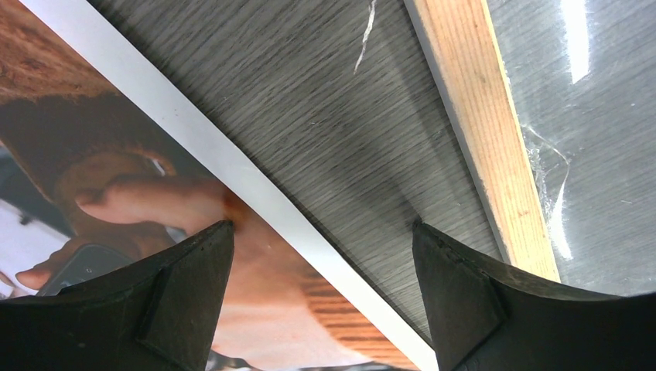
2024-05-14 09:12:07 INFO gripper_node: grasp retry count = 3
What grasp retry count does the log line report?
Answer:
3 retries
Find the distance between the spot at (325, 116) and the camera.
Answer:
0.122 metres
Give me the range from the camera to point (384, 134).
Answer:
0.125 metres
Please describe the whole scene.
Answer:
Two dark gripper fingers reach in from the bottom over a grey surface with a wood-grain look. On the left is a glossy picture showing a hand, bordered by a white strip, and on the right is a wooden strip with a shiny, clear-looking area beyond it.
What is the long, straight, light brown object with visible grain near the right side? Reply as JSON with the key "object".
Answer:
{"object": "wooden strip"}
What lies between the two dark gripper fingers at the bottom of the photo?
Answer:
A white strip runs diagonally between the two dark gripper fingers, along the edge of a glossy picture.
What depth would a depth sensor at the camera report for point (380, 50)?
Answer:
0.108 metres
